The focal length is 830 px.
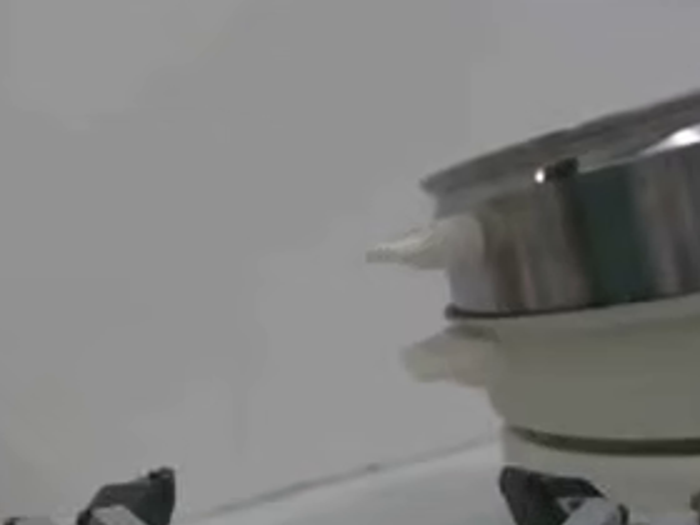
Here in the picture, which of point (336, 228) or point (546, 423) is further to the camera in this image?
point (336, 228)

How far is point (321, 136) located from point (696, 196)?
44.7cm

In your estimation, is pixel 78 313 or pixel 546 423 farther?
pixel 78 313

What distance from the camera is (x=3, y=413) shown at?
713 mm

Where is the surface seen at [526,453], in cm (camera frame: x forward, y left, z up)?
(38.7, -8.1, -8.9)

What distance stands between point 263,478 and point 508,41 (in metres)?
0.44

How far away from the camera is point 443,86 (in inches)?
28.58

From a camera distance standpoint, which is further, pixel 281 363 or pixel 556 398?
pixel 281 363

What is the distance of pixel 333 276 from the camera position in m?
0.72

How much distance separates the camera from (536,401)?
365mm

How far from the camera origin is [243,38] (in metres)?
0.71

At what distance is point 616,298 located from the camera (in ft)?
1.07

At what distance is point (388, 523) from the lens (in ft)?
1.90

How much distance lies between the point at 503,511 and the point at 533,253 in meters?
0.27

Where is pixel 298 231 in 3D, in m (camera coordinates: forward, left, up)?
(0.722, 0.046, 0.027)

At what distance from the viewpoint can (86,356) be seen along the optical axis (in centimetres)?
71.5

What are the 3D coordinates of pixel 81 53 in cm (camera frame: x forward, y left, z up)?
(70.5, 23.3, 18.0)

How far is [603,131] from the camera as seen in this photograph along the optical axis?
0.33 m

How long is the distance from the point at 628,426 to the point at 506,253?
0.09m

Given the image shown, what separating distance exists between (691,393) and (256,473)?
48.5cm

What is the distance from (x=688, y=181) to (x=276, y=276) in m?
0.46
